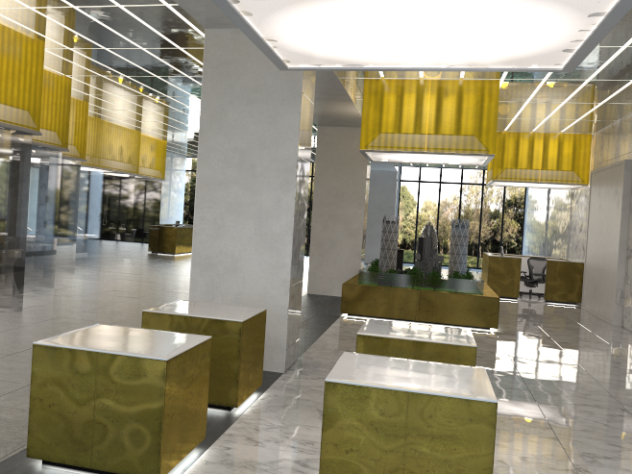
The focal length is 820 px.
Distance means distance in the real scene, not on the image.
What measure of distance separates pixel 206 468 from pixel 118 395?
130cm

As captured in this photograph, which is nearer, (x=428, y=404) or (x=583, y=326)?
(x=428, y=404)

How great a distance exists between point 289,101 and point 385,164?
30817mm

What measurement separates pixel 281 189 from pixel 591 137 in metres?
20.3

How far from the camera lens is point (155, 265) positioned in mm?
33820

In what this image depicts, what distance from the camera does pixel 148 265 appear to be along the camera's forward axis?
33.5m

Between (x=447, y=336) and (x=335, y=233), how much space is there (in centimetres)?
1659

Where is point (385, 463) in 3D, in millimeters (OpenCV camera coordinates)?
(511, 1776, 6707)

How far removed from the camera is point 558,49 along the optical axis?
823 cm

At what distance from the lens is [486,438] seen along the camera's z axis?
21.7 feet

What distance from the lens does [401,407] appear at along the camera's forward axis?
21.9 ft

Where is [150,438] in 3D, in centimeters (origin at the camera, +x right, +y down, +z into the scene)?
(-143, 174, 696)

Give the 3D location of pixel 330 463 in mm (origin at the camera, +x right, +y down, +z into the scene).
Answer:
(92, 1815, 6760)

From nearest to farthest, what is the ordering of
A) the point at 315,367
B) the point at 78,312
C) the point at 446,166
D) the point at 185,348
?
the point at 185,348 < the point at 315,367 < the point at 78,312 < the point at 446,166

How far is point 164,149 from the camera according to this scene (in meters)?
41.5

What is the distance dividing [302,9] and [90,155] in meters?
26.0

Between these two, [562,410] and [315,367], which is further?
[315,367]

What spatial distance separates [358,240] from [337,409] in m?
19.9

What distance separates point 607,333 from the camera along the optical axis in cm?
2268

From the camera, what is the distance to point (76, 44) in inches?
678

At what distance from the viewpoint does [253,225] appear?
13.0 meters

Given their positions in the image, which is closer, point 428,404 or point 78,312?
point 428,404

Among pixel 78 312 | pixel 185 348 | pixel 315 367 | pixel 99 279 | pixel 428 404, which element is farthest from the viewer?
pixel 99 279
